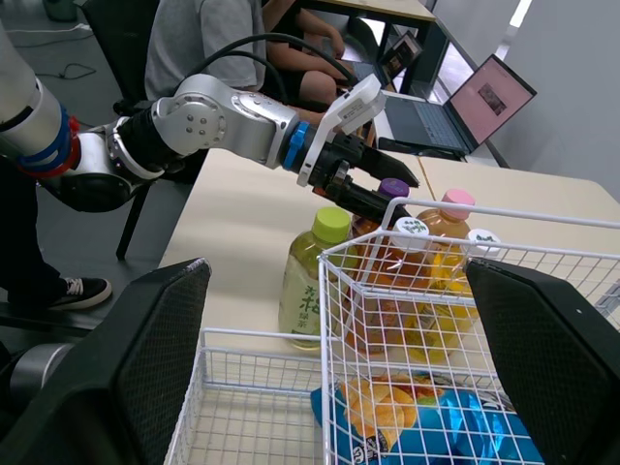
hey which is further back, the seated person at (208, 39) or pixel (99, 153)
the seated person at (208, 39)
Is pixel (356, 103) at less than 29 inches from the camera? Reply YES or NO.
YES
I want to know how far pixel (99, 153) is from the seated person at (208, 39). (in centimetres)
60 centimetres
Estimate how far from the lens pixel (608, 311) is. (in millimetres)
292 millimetres
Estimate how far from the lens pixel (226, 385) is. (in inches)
14 inches
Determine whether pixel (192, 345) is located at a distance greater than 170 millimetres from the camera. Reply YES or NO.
NO
